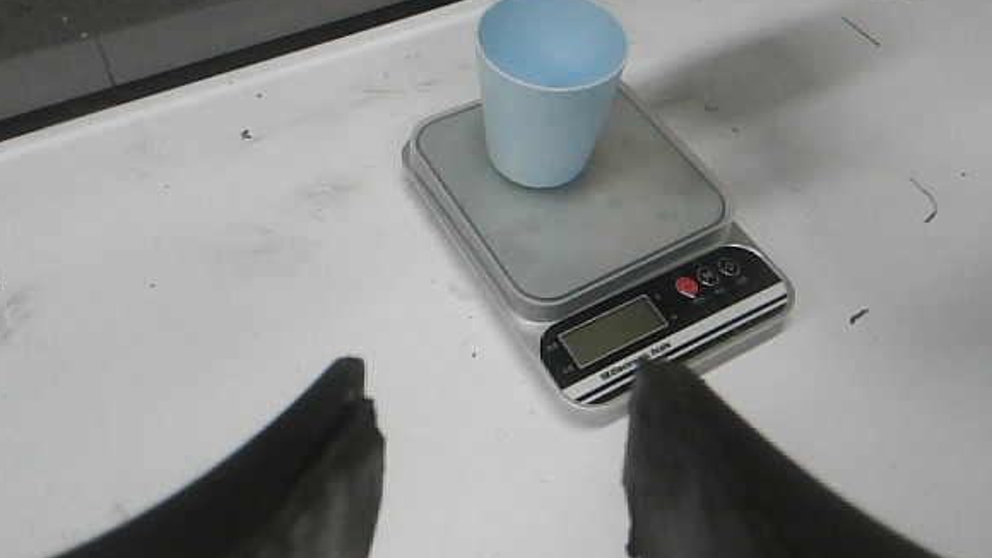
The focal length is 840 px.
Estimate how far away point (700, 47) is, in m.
0.60
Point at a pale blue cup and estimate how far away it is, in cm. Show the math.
Location: (553, 48)
Endpoints: (481, 89), (614, 89)
Size in the image = 614 - 481 = 133 px
Real size: about 6.4 cm
Distance = focal length * real size / size in the image = 840 * 6.4 / 133 = 40.4 cm
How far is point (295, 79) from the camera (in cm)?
55.3
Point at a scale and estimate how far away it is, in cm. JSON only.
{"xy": [625, 264], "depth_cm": 42.8}
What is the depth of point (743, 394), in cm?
42.5
